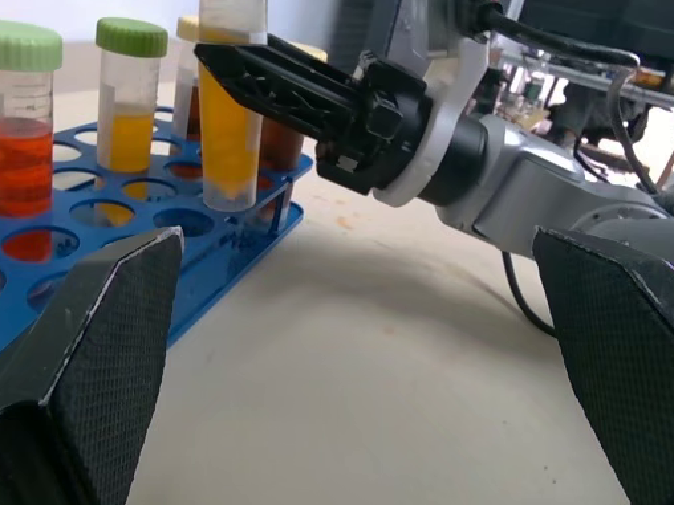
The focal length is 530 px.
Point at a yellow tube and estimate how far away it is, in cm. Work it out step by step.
Pixel: (133, 78)
Endpoints: (132, 20), (132, 172)
Apparent size = 172 − 20 = 152 px
True size ≈ 7.8 cm
Distance from the camera = focal length × true size / apparent size = 530 × 7.8 / 152 = 27.2 cm
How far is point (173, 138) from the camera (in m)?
0.335
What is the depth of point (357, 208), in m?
0.404
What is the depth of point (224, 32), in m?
0.220
